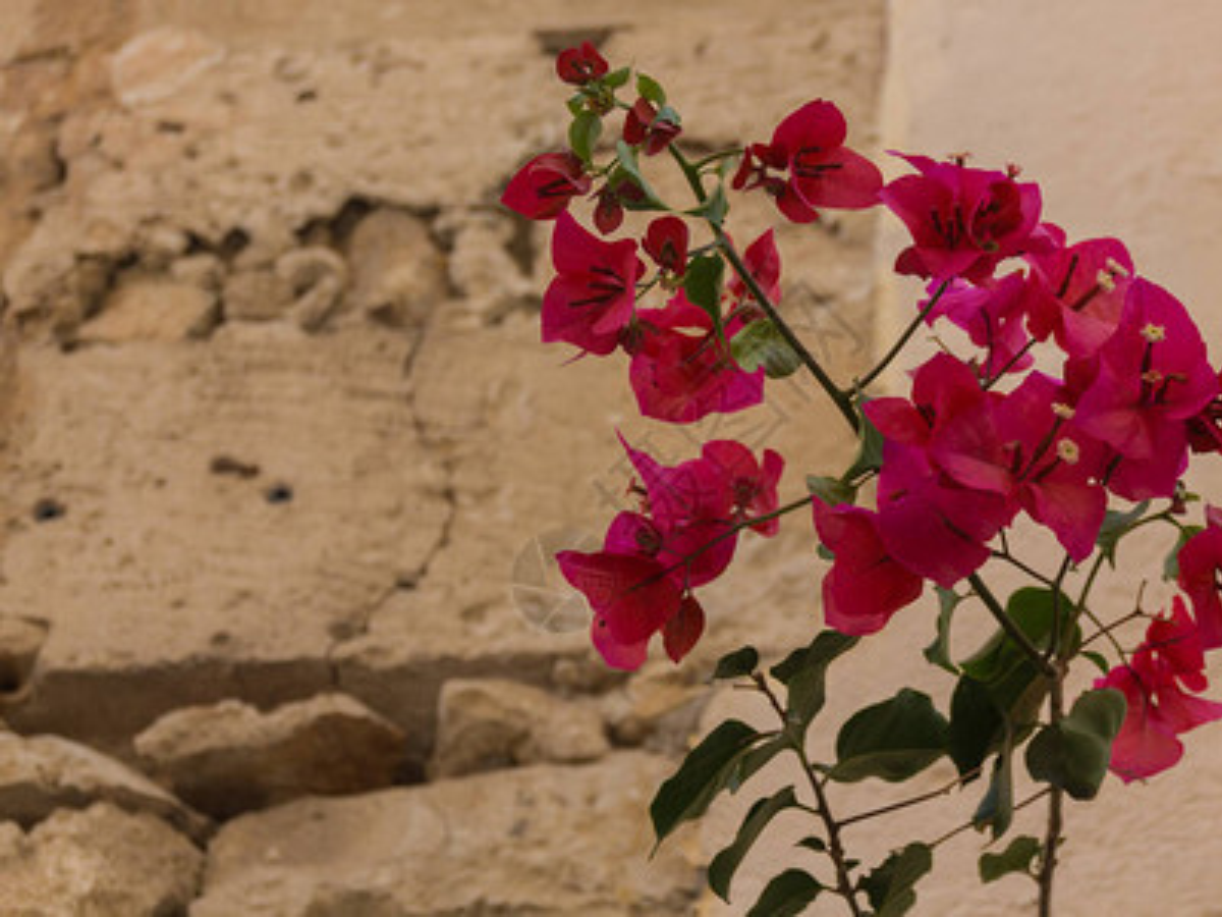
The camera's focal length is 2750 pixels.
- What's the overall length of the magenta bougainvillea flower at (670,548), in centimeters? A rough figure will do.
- It measures roughly 8 centimeters.
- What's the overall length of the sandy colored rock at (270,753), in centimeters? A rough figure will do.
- It measures roughly 14 centimeters.
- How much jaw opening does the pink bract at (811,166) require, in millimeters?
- About 44 millimeters, judging by the image.
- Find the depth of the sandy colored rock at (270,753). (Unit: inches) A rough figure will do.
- Close to 56 inches.
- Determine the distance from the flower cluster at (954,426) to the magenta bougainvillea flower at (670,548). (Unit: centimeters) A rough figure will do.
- They're about 11 centimeters apart.
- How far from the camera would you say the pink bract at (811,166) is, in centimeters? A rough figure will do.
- Roughly 90 centimeters from the viewpoint.
